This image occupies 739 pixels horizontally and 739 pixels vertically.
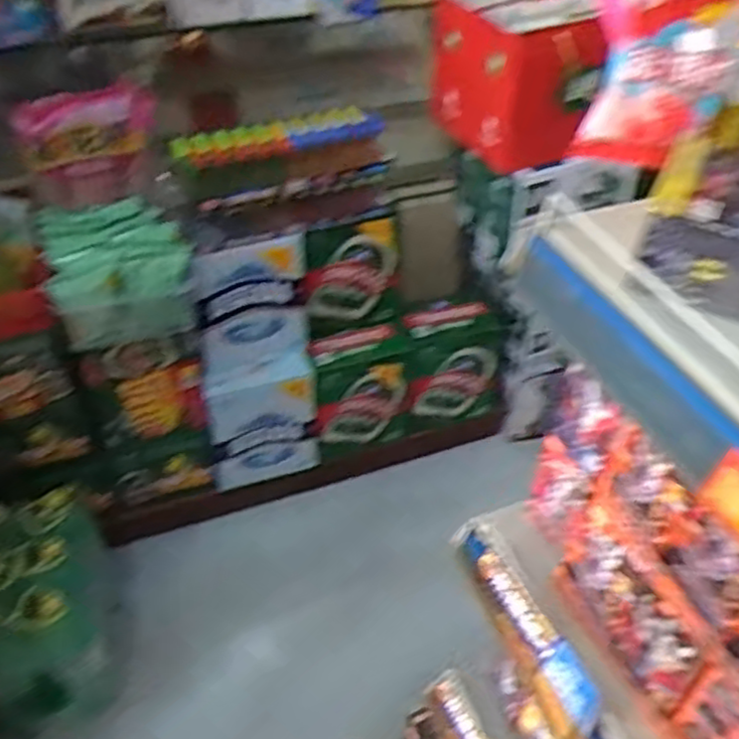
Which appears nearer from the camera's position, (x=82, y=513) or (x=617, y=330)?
(x=617, y=330)

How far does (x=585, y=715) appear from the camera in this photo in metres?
0.62

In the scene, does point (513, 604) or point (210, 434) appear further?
point (210, 434)

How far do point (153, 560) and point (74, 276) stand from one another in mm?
588

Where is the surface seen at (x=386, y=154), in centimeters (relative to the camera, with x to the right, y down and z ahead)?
(3.3, -41.0, 144.2)

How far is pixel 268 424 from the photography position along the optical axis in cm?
156.9

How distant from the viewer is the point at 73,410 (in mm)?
1299

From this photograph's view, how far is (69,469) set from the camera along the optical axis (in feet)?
4.58

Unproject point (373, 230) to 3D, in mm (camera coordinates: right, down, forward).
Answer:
(9, -280, 1528)

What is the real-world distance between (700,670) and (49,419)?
1.08 meters

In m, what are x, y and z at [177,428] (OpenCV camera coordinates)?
(-0.377, 0.116, 1.484)

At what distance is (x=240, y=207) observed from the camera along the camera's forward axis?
4.308 feet

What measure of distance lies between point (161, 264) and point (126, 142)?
10.30 inches

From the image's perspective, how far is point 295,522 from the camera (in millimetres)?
1636

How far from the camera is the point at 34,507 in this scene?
50.38 inches

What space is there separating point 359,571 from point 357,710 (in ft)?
0.86

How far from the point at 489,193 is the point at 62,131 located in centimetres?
83.2

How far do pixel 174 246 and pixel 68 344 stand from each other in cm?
23.1

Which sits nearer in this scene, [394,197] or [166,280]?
[166,280]

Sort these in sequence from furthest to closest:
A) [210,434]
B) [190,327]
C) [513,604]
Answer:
1. [210,434]
2. [190,327]
3. [513,604]

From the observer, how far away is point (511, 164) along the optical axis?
1554 mm

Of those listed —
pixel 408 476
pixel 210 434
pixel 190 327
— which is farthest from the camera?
pixel 408 476

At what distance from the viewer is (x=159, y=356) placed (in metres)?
1.35
